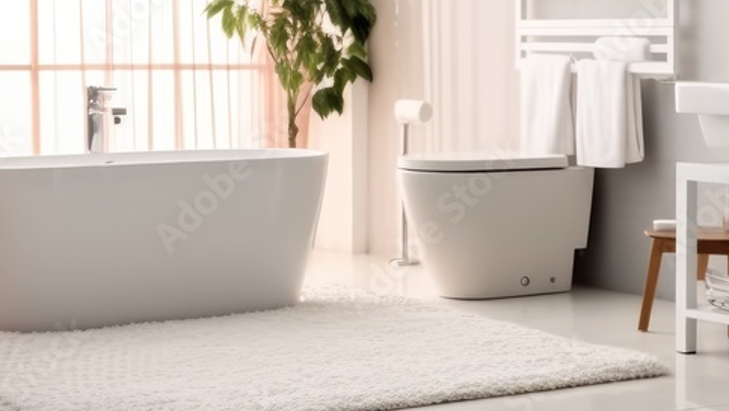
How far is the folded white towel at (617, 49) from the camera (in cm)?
587.1
